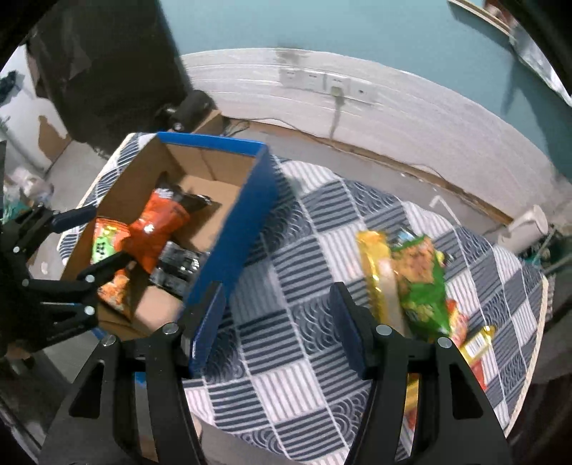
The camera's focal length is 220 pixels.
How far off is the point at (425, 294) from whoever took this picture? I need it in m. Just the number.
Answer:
0.202
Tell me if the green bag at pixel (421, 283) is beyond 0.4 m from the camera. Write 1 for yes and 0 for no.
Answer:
0
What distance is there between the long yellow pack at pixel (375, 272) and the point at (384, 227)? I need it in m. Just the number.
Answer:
0.081
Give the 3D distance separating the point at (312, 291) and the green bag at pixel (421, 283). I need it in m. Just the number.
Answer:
0.136
